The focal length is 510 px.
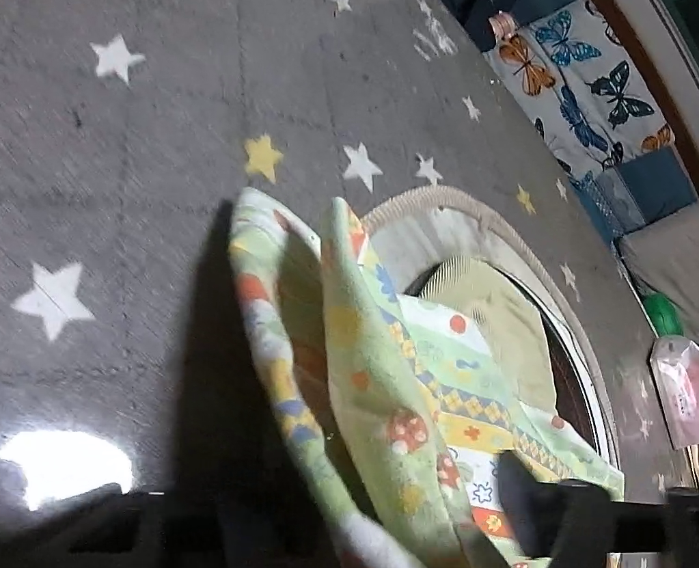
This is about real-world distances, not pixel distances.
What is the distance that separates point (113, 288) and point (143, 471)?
2.14 inches

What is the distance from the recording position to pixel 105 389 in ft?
0.43

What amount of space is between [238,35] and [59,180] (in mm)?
122

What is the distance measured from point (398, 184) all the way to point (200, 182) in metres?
0.12

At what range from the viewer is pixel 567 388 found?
0.33 m

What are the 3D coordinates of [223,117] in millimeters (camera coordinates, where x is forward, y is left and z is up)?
(198, 53, 69)

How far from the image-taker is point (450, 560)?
98 mm

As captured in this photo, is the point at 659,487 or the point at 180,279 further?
the point at 659,487

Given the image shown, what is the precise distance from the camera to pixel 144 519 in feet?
0.27

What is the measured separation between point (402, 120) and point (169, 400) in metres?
0.22

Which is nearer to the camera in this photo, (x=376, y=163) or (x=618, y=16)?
(x=376, y=163)

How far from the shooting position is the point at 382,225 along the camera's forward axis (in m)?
0.25

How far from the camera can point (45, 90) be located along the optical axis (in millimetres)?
145

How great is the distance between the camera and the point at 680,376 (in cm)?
47.3

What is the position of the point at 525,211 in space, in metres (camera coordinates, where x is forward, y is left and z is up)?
(0.375, -0.134, 0.058)

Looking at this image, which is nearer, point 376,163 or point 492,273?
point 376,163

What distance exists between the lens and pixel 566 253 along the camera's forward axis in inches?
16.11

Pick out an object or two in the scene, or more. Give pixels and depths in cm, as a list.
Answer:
- mat (67, 463): 11.5 cm
